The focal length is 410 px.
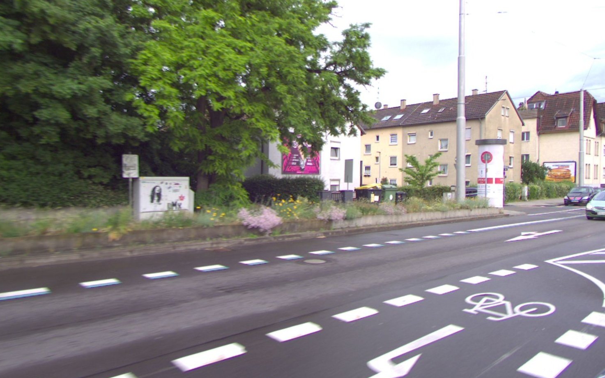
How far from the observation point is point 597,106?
57372 mm

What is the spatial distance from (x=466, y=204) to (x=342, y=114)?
25.0 ft

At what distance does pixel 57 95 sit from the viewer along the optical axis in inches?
382

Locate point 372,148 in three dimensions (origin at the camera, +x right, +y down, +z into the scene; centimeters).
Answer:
(897, -504, 5343)

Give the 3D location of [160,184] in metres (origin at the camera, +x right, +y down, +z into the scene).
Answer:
(-5.10, -0.14, 14.30)

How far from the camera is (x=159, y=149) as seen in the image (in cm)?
1465

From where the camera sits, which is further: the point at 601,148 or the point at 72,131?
the point at 601,148

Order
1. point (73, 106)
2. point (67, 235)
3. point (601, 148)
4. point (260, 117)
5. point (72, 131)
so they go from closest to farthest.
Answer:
point (67, 235) → point (73, 106) → point (72, 131) → point (260, 117) → point (601, 148)

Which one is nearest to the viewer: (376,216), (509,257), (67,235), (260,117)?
(67,235)

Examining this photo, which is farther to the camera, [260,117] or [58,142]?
[260,117]

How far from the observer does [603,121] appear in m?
62.0

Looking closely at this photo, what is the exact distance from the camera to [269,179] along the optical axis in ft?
71.6

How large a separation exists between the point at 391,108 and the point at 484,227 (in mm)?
41812

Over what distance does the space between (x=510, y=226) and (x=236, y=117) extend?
1274cm

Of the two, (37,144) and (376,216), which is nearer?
(37,144)

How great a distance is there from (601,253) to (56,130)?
14423 mm

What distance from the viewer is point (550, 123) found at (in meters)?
58.2

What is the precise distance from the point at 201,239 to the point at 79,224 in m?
2.82

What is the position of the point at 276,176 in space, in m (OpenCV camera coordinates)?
(-1.68, -0.76, 25.91)

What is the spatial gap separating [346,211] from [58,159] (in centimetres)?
919

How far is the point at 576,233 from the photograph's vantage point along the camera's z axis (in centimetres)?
1423

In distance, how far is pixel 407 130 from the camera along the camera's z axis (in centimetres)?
4949

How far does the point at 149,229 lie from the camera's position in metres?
9.38
